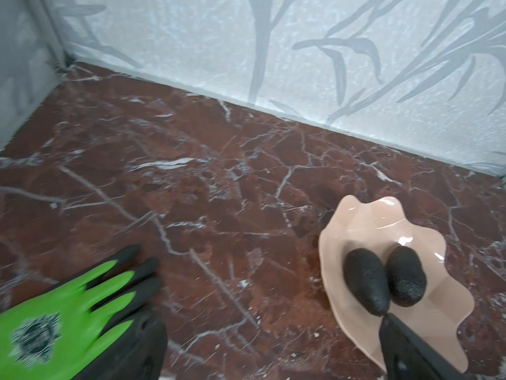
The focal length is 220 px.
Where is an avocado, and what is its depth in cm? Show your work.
Position in the image: (365, 277)
Edges: (349, 289), (386, 276)
Span in pixels = √((386 − 349)² + (289 − 276)²) = 39 px
True span ≈ 5.7 cm
Depth = focal length × true span / span in pixels = 220 × 5.7 / 39 = 32.2 cm
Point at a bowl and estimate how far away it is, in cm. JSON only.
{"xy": [374, 227], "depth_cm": 41.0}
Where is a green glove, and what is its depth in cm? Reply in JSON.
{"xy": [19, 354], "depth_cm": 22.2}
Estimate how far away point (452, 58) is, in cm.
45.6
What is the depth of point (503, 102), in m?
0.531
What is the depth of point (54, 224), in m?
0.298
